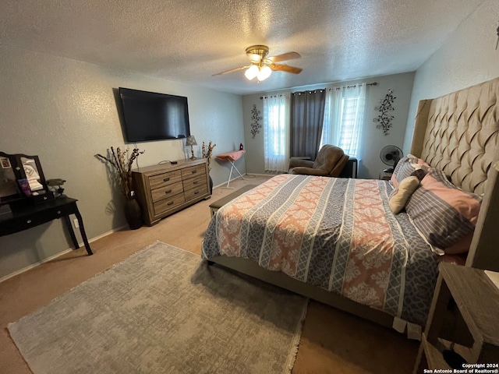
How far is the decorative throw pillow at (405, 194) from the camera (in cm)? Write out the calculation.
Opposite edges: (415, 176), (391, 211)
Real span ~ 35.0 cm
Apparent span = sqrt((415 - 391)**2 + (211 - 176)**2) = 42 px
Focal length ~ 200 px
Depth = focal length * real span / apparent span = 200 * 35.0 / 42 = 166.7 cm
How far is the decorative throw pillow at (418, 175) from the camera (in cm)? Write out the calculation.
Opposite edges: (413, 171), (423, 178)
Real span ~ 10.9 cm
Apparent span = sqrt((423 - 413)**2 + (178 - 171)**2) = 12 px
Depth = focal length * real span / apparent span = 200 * 10.9 / 12 = 181.7 cm
